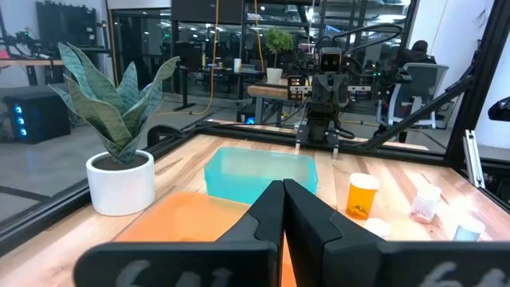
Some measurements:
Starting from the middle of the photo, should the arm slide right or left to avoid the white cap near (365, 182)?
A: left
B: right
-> A
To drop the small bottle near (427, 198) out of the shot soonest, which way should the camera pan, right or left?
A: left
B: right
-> A
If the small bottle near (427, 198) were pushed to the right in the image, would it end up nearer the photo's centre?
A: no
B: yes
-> A
